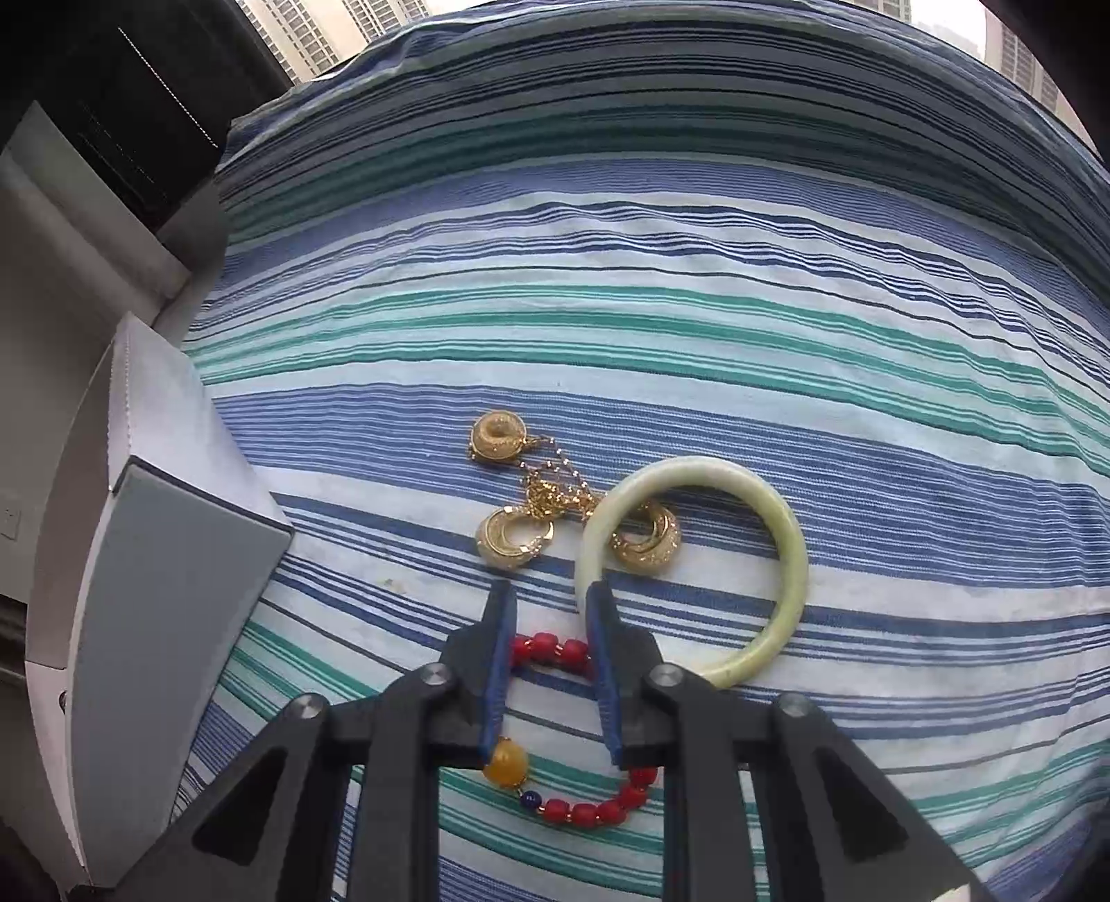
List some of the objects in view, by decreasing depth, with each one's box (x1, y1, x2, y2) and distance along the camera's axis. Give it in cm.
gold jewelry with chain: [468, 410, 681, 574], 15.5 cm
pale green jade bangle: [574, 456, 808, 688], 13.1 cm
red bead bracelet: [483, 632, 658, 829], 11.8 cm

